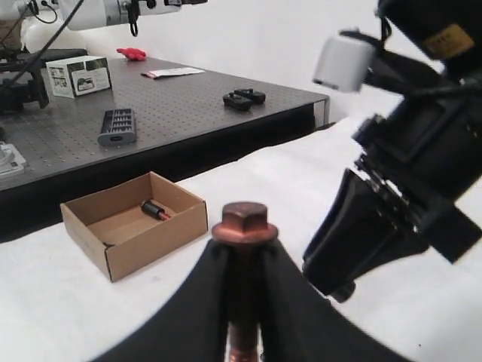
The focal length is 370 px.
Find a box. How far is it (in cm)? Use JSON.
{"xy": [113, 228], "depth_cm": 53.4}
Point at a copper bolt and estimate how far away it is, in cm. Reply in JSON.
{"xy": [245, 229], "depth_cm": 10.1}
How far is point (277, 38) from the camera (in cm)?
105.8
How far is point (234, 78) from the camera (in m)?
1.220
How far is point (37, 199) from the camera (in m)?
0.577
